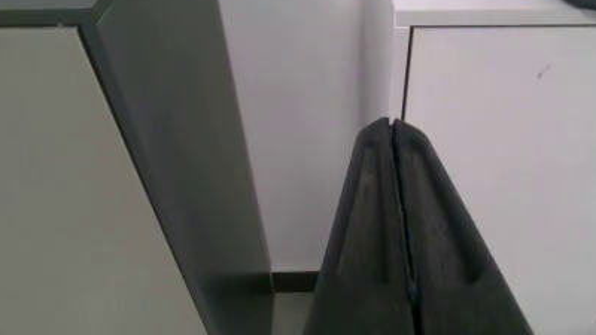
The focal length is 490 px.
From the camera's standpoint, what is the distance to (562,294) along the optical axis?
546mm

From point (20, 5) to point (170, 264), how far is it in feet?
0.874

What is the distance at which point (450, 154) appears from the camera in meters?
0.387

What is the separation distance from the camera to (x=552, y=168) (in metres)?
0.394

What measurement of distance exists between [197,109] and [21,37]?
21.7cm

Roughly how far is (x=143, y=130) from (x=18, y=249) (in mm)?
208

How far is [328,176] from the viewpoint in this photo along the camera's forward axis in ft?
2.768

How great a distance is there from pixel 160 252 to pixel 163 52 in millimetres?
187

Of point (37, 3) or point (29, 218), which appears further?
point (29, 218)

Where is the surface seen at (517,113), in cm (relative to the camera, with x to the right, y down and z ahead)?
(16.7, -4.1, 35.3)

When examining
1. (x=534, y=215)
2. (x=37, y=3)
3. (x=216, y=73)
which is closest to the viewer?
(x=37, y=3)

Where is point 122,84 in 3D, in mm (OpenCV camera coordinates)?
(-120, -58, 351)

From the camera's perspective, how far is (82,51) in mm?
324

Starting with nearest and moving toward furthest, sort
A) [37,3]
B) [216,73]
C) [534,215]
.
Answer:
[37,3] → [534,215] → [216,73]

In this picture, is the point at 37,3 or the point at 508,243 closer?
the point at 37,3

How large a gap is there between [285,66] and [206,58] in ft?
0.481

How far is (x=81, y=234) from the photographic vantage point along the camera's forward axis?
0.470m

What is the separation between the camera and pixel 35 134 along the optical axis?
378 millimetres

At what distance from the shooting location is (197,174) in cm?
52.3

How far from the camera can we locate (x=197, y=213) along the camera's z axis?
525mm

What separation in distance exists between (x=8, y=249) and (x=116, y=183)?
0.158 m

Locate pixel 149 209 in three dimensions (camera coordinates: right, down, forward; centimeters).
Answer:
(-12.7, 3.6, 43.8)

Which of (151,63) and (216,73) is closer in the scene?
(151,63)
